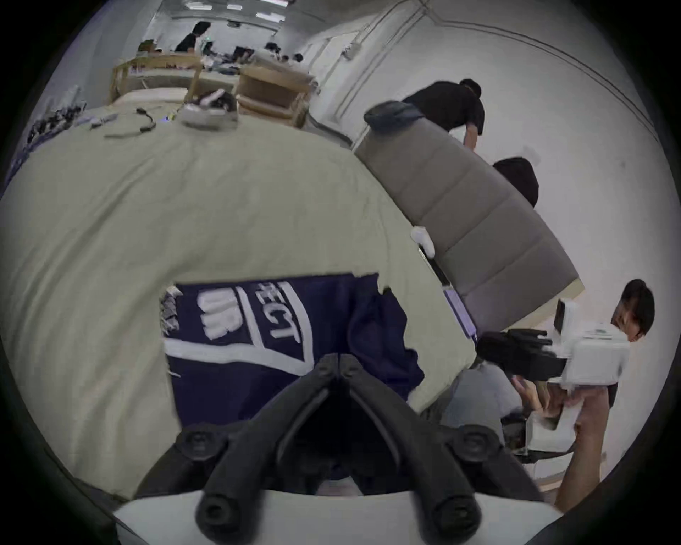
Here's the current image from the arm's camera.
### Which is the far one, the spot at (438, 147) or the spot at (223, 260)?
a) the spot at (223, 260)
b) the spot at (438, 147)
b

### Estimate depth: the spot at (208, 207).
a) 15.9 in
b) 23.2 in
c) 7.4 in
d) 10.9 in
d

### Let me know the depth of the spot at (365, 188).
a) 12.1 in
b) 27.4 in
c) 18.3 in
b

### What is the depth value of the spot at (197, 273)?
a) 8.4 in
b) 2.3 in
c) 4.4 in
a

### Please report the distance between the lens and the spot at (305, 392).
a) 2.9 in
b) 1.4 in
a

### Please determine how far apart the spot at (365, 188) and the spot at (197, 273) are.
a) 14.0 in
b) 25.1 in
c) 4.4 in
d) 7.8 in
b

